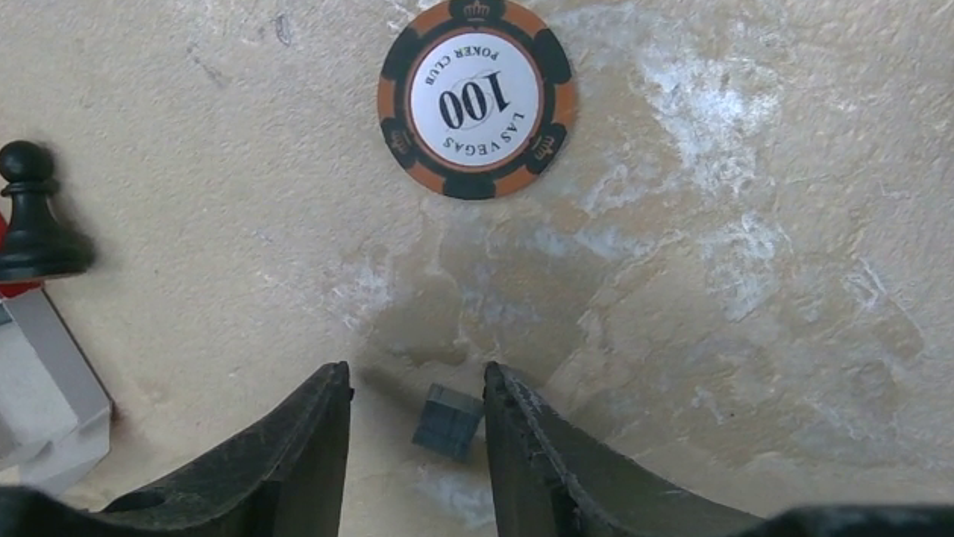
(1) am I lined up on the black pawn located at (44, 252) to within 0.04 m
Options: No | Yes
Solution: No
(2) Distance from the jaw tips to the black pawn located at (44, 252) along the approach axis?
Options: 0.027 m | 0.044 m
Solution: 0.027 m
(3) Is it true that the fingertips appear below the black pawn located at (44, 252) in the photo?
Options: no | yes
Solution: yes
